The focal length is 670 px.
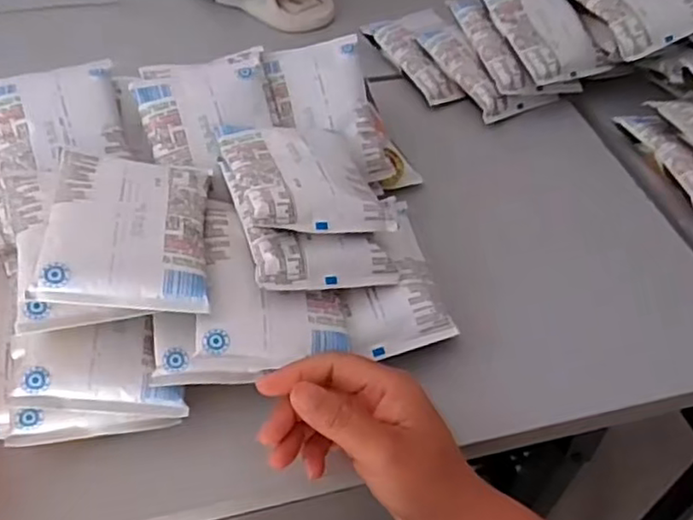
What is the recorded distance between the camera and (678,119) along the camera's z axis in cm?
58.8

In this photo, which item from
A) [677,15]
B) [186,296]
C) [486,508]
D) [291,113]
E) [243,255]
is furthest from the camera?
[677,15]

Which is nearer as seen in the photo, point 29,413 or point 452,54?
point 29,413

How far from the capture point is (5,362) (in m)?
0.418

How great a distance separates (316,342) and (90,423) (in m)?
0.146

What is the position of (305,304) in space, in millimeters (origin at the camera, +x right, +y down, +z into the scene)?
(-26, 28, 419)

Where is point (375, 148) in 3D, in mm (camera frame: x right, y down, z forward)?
(23, -88, 531)

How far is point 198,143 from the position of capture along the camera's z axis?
0.487m

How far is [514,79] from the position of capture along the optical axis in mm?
634

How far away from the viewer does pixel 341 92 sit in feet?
1.762

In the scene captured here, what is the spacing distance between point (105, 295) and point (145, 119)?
17.1cm

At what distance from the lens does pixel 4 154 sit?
18.21 inches

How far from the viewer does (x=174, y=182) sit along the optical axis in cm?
44.0

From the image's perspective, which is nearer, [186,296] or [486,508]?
[486,508]

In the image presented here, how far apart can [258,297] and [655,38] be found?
467 mm

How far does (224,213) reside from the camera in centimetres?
45.3

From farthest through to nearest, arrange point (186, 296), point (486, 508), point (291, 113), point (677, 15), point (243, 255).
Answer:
point (677, 15), point (291, 113), point (243, 255), point (186, 296), point (486, 508)

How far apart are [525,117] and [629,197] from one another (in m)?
0.122

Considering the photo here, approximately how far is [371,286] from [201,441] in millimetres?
149

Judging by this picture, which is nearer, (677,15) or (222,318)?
(222,318)

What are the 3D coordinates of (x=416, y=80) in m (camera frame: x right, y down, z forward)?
(0.069, -0.177, 0.667)

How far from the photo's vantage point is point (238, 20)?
2.556 feet

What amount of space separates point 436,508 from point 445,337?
4.86 inches
